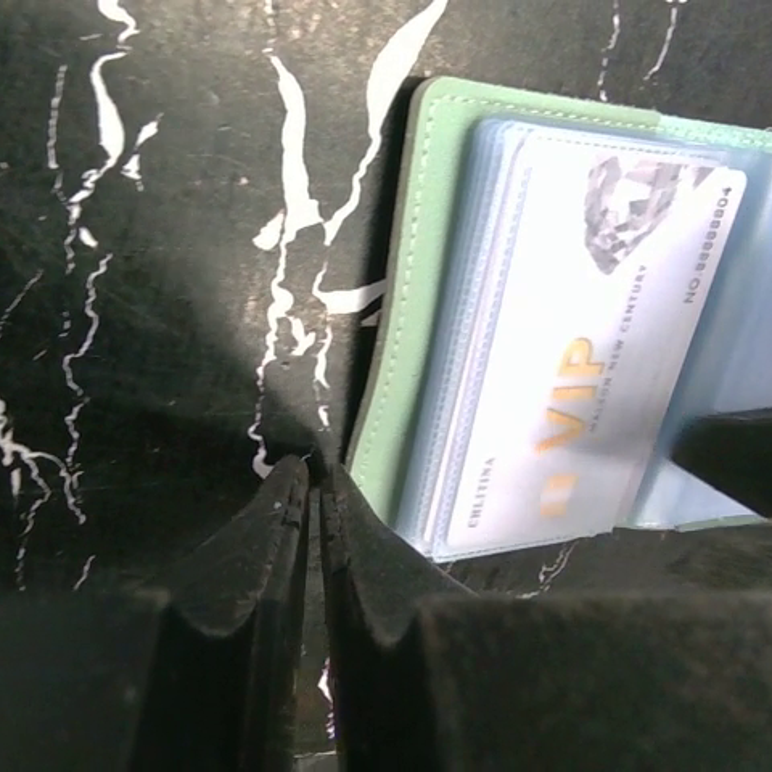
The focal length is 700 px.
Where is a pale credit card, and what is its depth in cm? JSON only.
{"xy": [611, 240], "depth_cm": 13.6}
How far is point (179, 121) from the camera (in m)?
0.115
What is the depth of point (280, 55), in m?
0.116
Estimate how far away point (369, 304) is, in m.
0.140
